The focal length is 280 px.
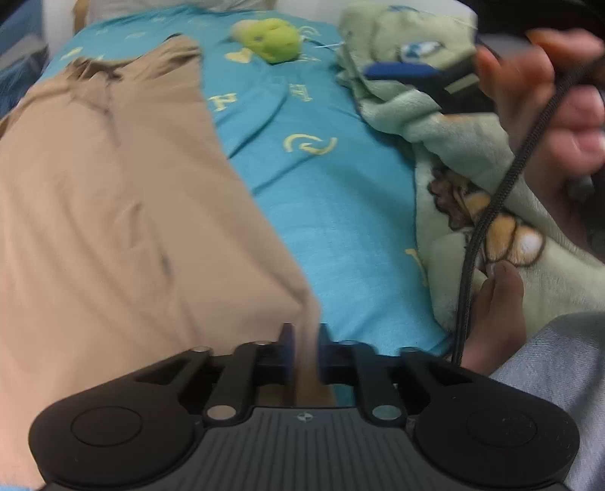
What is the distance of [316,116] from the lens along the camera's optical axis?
15.46 inches

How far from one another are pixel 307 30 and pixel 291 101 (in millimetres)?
620

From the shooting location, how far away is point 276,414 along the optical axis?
62 millimetres

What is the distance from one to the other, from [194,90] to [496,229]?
391 millimetres

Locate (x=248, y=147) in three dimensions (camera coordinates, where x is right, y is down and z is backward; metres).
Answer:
(-0.060, -0.127, -0.286)

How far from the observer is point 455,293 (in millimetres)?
227

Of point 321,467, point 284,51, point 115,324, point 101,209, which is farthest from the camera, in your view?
point 284,51

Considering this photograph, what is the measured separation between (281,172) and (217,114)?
13.0cm

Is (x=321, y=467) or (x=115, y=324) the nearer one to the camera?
(x=321, y=467)

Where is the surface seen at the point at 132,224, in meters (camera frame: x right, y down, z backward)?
(-0.134, -0.032, -0.192)

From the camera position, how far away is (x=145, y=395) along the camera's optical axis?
0.062m

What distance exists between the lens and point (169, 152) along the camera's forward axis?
0.747ft

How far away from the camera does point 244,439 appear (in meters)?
0.052

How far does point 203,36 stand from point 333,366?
76.5cm

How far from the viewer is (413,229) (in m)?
0.305

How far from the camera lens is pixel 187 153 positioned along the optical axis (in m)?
0.231

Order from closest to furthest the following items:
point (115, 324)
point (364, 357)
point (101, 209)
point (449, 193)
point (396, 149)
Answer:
point (364, 357) < point (115, 324) < point (101, 209) < point (449, 193) < point (396, 149)

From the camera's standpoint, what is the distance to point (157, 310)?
0.565 ft

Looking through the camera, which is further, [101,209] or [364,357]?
[101,209]

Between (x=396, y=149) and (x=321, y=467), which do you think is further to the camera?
(x=396, y=149)

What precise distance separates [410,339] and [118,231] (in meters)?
0.247

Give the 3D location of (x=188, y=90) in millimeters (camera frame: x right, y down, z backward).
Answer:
(-151, -229, -299)
